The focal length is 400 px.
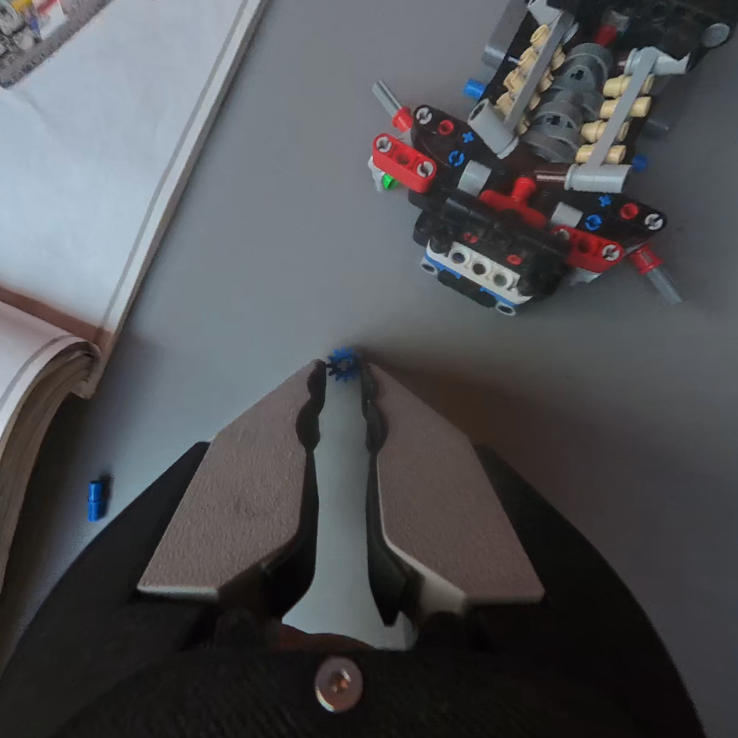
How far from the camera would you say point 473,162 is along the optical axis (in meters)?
0.135

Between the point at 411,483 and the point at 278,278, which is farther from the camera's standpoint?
the point at 278,278

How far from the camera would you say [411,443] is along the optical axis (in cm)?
9.4

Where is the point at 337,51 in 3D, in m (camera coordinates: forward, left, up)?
(0.173, 0.014, 0.125)

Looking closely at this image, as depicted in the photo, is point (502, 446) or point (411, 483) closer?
point (411, 483)

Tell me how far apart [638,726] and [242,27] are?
23.3 cm

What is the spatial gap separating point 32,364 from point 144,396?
0.126ft

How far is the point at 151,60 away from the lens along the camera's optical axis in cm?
16.9

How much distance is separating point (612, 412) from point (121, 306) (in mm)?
194

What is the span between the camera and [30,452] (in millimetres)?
134

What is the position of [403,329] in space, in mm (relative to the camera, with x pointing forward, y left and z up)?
(159, -13, 14)

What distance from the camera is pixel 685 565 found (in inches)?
5.82

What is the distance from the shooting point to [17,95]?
0.547 feet

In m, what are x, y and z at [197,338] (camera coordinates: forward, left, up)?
(0.159, 0.070, 0.012)

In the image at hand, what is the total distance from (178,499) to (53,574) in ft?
0.419

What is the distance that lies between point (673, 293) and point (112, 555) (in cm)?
17.7

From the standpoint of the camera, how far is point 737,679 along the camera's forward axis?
14.2 cm

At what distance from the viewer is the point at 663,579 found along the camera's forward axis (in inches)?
5.79

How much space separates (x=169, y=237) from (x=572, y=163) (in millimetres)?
148

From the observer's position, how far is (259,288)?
161 millimetres
